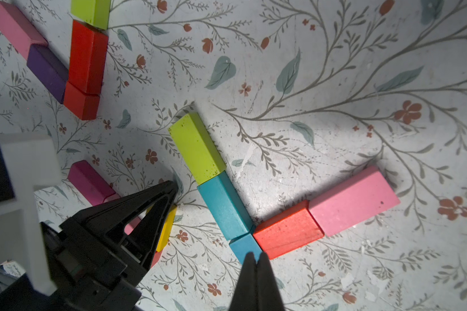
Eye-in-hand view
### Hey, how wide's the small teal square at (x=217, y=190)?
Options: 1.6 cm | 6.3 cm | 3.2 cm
3.2 cm

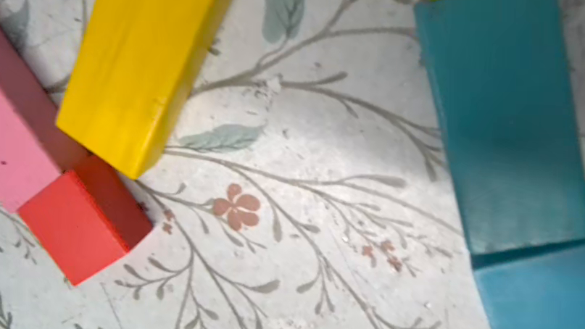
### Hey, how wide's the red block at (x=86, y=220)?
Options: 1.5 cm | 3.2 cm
3.2 cm

